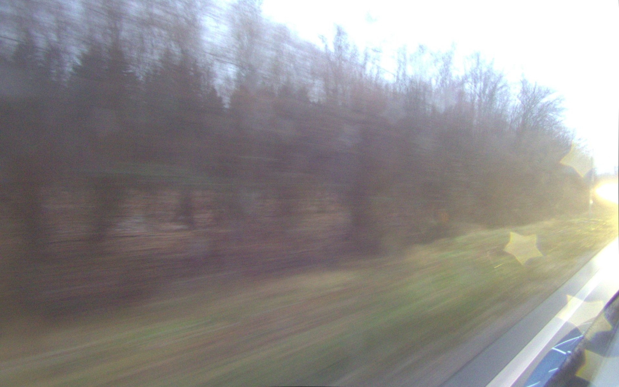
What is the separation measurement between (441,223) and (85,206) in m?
12.1

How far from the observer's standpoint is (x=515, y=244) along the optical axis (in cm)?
964

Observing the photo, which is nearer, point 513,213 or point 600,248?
point 600,248

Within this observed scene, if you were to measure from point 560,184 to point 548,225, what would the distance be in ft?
54.7

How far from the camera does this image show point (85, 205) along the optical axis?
842 centimetres

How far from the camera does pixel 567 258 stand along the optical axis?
7.25m

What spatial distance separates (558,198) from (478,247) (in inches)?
939

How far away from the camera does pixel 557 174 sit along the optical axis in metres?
27.5

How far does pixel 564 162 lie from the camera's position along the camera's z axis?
2976cm

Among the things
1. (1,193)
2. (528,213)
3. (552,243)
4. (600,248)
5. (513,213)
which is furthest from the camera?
(528,213)

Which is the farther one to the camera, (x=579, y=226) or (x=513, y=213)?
(x=513, y=213)

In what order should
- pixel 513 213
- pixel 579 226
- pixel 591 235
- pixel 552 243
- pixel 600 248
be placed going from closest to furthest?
pixel 600 248 < pixel 552 243 < pixel 591 235 < pixel 579 226 < pixel 513 213

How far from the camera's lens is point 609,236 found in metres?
10.8

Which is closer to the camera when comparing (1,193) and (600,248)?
(1,193)

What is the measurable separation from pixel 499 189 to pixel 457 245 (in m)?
7.43

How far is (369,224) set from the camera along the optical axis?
389 inches

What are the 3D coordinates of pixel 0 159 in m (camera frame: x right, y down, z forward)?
(-4.39, -0.42, 4.61)

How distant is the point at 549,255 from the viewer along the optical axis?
7.64 metres

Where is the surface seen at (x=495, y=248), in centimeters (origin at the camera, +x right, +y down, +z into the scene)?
(556, 165, 938)

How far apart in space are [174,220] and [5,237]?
237cm

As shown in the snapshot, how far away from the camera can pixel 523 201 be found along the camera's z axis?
18029mm

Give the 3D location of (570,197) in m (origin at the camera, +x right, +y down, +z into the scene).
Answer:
(22.84, 0.64, 27.60)

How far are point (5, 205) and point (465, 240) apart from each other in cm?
1123
